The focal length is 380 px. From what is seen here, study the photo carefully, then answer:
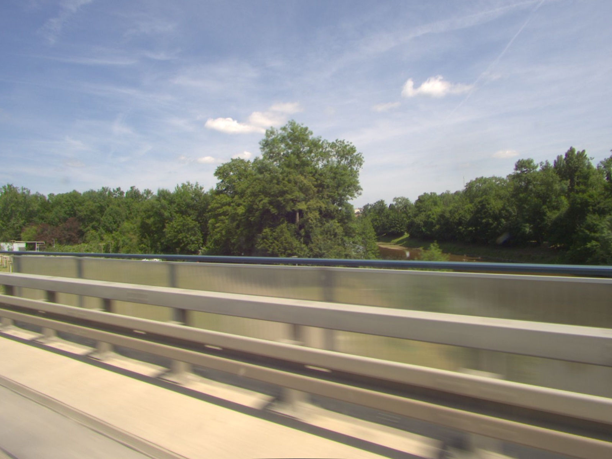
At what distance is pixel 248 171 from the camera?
191 feet

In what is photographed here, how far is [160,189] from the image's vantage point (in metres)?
71.3

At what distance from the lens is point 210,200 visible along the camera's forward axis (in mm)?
61430

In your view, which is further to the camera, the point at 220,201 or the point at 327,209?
the point at 220,201

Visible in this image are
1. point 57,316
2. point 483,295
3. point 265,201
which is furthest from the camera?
point 265,201

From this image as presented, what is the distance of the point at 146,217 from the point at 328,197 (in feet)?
145

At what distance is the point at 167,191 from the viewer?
234 feet

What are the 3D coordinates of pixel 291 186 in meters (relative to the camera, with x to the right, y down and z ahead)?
(-1.79, -4.91, 44.41)

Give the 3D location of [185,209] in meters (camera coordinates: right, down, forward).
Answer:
(-23.71, -3.88, 73.28)

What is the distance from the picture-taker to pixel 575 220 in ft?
266

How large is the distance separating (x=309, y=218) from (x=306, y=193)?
355 cm

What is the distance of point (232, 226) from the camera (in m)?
54.3

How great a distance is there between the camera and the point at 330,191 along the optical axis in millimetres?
53182

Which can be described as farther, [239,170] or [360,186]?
[360,186]

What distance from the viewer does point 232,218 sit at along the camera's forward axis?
5133cm

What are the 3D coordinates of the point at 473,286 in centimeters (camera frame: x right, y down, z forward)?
(140, 46, 318)

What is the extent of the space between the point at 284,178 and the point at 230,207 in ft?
62.3

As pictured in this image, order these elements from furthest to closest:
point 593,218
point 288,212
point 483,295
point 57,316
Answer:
point 593,218 > point 288,212 > point 57,316 > point 483,295

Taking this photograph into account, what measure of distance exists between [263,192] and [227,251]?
26183mm

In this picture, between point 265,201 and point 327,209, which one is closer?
point 265,201

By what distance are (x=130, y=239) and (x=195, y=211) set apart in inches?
749

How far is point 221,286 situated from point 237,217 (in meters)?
46.0

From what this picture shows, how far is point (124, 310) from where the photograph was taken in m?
5.71
